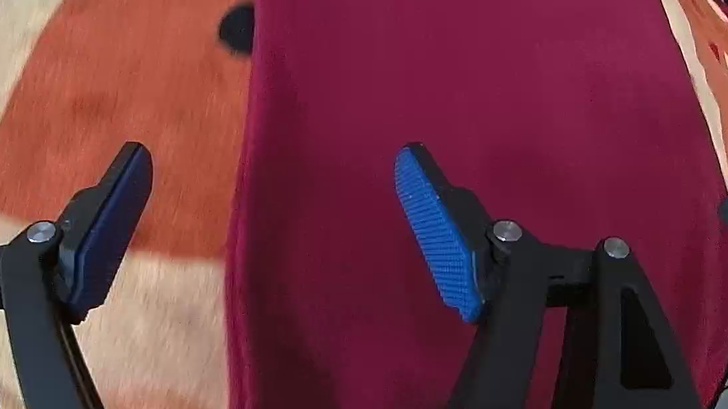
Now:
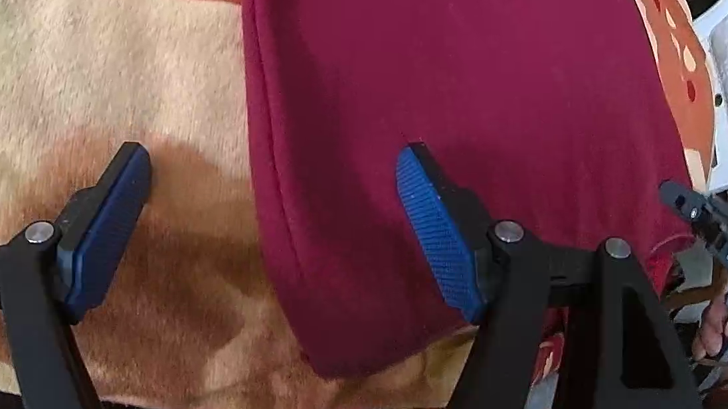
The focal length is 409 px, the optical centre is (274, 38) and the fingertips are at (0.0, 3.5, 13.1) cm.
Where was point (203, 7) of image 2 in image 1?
[191, 274]
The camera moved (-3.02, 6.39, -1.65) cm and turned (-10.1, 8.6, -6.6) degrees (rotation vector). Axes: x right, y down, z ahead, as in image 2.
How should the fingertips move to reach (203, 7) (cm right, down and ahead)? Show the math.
Same point in image 1: (191, 274)
Lens distortion: too large to triangulate
Depth by eye ~ 14.5 cm
Right of the camera = (x - centre x) * depth / focal length = (203 - 274) * 14.5 / 409 = -2.5 cm
Down from the camera = (y - centre y) * depth / focal length = (7 - 38) * 14.5 / 409 = -1.1 cm
From the fingertips = (right, down, depth) - fingertips = (-2.5, -1.1, 14.5) - (0.0, 3.5, 13.1) = (-2.5, -4.6, 1.4) cm
If I closed now, would that point be between the fingertips? no
